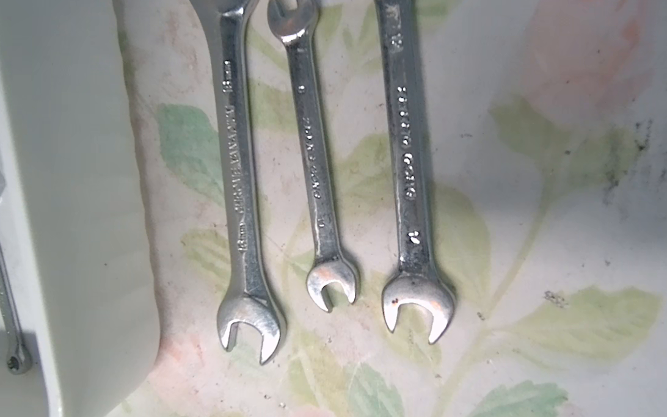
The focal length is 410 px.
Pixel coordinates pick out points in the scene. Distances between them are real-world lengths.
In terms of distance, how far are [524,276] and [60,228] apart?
0.17 meters

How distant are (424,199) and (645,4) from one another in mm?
96

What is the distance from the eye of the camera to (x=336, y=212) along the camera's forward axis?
177 mm

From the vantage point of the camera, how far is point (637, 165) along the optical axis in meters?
0.14

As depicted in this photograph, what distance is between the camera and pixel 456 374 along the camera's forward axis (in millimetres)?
168

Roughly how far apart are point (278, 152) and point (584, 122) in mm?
120

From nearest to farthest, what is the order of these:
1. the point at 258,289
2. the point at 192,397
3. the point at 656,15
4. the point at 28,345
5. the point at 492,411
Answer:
the point at 656,15 → the point at 492,411 → the point at 258,289 → the point at 192,397 → the point at 28,345

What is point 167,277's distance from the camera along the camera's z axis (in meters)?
0.21

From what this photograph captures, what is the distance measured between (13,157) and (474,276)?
0.526 feet

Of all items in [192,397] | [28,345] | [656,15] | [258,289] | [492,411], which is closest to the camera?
[656,15]

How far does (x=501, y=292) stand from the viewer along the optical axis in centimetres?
15.9

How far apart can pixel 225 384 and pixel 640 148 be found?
7.98 inches

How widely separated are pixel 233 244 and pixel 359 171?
0.07m

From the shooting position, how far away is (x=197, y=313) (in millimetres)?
205

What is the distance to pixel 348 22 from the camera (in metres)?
0.17

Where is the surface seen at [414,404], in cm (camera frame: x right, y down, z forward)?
(3.6, 8.1, 17.5)

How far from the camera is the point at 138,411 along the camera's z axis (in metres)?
0.23

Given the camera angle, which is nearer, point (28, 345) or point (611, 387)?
point (611, 387)

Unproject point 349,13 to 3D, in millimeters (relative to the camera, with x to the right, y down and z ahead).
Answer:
(7, -71, 166)

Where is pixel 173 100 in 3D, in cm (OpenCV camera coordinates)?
(-7.1, -4.5, 19.5)

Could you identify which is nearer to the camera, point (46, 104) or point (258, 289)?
point (46, 104)

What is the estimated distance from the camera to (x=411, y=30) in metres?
0.16
